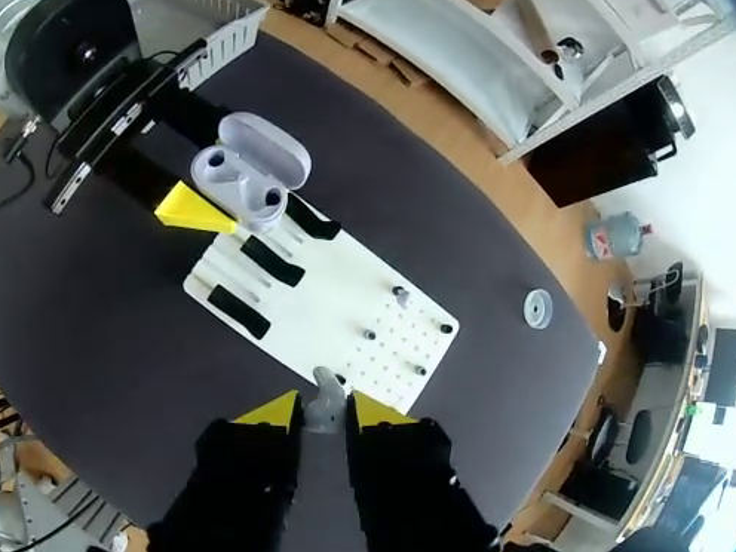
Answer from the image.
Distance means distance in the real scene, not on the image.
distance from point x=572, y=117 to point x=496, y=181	54.0 cm.
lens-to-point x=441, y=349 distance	38.0 cm.
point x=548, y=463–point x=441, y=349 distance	38.1 cm.
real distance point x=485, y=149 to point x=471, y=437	144.3 cm.
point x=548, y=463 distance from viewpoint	45.1 cm.
